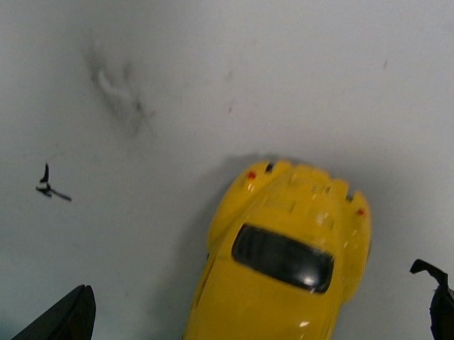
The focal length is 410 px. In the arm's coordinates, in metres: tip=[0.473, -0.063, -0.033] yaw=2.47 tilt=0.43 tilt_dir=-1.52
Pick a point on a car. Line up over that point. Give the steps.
Car: at (290, 234)
Spot straight below the gripper: (254, 285)
Offset right in the picture ~ 0.007 m
Offset up in the picture ~ 0.012 m
Picture right, in the arm's axes = (cos(yaw), sin(yaw)) = (cos(2.47), sin(2.47)) = (-0.783, 0.622)
Picture up, in the arm's axes = (-sin(yaw), cos(yaw)) = (-0.622, -0.783)
Move = offset right * picture right + offset up * picture up = 0.007 * (-0.783, 0.622) + 0.012 * (-0.622, -0.783) = (-0.013, -0.005) m
Goal = tip + move = (0.473, -0.063) + (-0.013, -0.005) = (0.460, -0.068) m
Length of the move = sqrt((-0.013)**2 + (-0.005)**2) = 0.014 m
Already lined up (within 0.02 m)? 0.014 < 0.02, so yes
